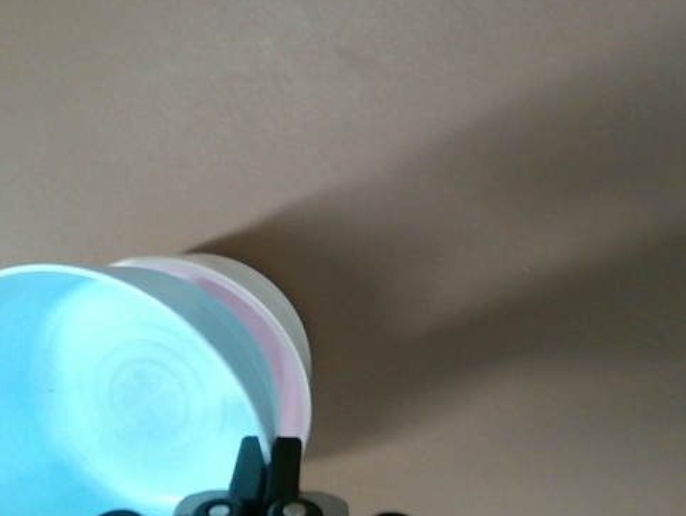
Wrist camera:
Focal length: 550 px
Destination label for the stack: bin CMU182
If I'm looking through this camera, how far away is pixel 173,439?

198 mm.

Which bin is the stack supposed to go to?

The stack should go to bin CMU182.

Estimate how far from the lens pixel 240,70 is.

228 mm.

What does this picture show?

A black-tipped gripper is at the rim of a stack of pastel round containers, which cast a long shadow over a plain tan surface.

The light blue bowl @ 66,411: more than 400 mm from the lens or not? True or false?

False.

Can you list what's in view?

Blue, pink and off-white round containers, black gripper tips, tan surface

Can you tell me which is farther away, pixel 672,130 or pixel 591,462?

Pixel 591,462.

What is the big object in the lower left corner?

It is a light blue round container, like a cup or bowl, nested with others.

